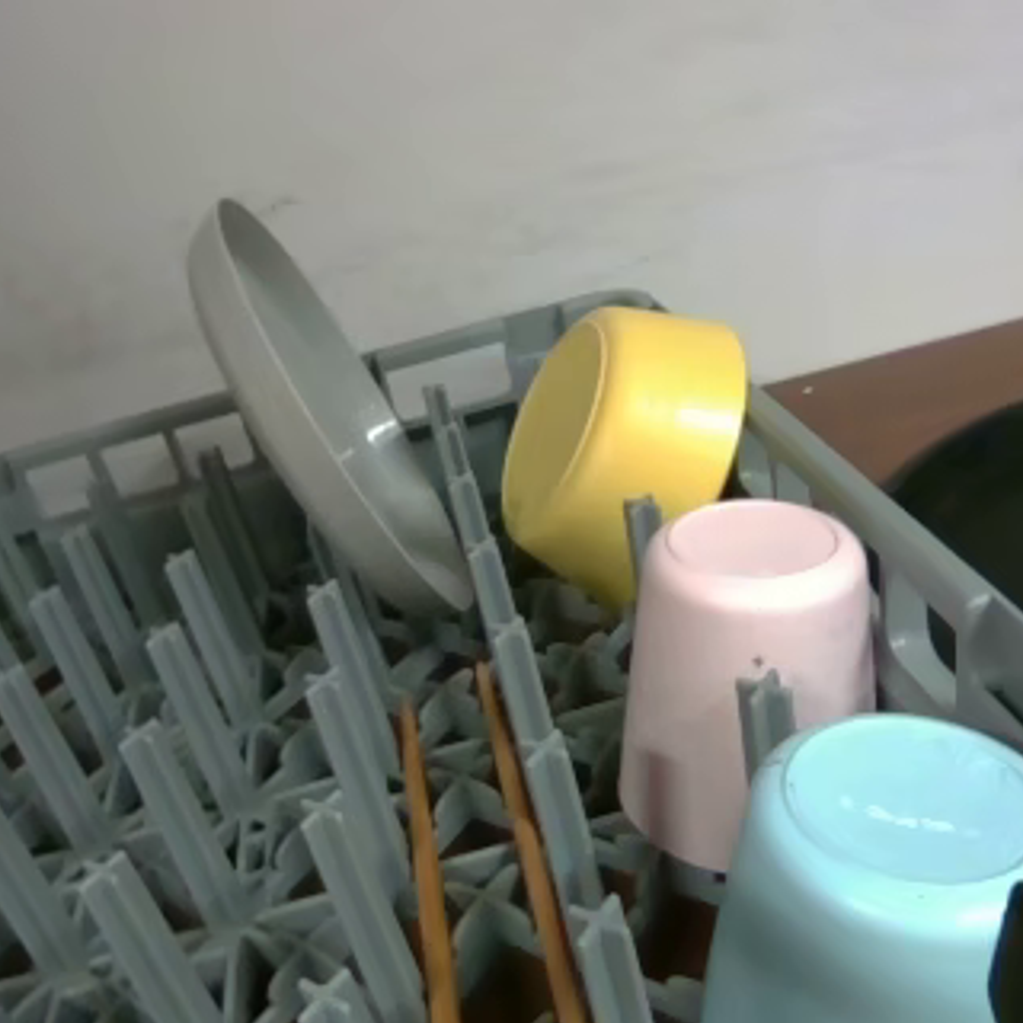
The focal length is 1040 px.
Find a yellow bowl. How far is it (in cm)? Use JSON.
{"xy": [628, 429], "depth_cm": 35.4}
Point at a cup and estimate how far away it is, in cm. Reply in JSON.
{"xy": [903, 819], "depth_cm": 18.1}
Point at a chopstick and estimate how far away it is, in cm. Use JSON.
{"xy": [548, 941], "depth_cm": 28.2}
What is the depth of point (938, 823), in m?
0.179
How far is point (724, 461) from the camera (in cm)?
34.9
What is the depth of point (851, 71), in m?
0.553
